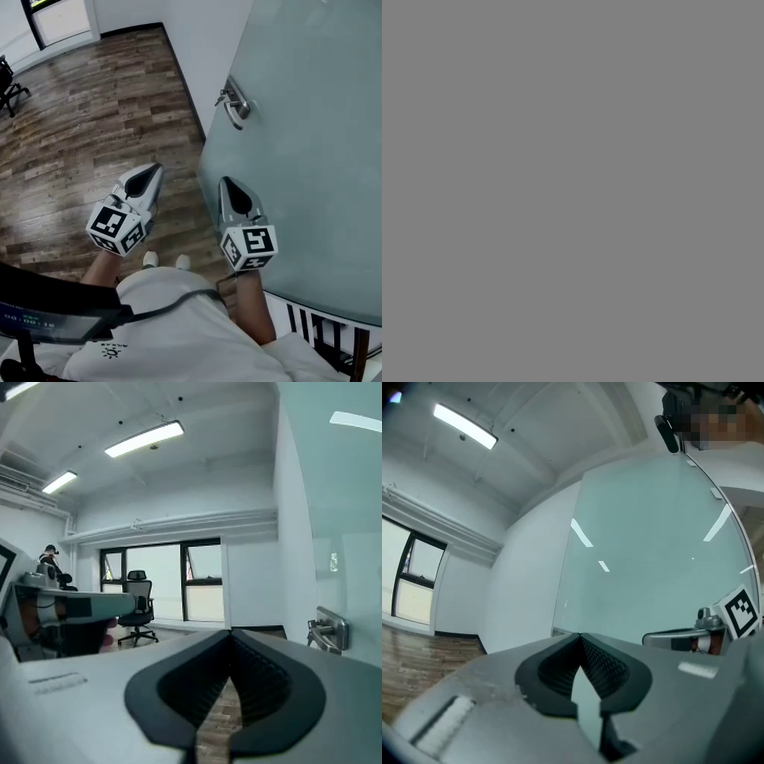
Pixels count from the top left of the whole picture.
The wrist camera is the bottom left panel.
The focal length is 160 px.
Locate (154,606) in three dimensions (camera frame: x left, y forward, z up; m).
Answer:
(0.891, 4.104, -0.806)

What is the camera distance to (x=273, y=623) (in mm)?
2635

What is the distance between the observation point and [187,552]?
367.1 cm

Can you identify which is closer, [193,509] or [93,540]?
[193,509]

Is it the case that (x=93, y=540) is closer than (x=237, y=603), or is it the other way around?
(x=237, y=603)

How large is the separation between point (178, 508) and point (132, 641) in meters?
2.652

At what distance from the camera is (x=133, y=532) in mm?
3870

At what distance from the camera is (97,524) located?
14.648ft

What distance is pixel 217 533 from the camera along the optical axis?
303.9 cm

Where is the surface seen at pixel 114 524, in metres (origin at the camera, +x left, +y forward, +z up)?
(1.989, 4.128, 1.187)

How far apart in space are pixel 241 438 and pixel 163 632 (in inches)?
155.48

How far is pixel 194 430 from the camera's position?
215.0 centimetres

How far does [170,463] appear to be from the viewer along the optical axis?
3110mm

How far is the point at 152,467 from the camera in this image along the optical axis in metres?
3.281

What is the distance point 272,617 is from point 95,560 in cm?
509.9

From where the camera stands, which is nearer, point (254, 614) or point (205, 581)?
point (254, 614)

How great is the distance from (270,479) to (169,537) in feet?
7.913
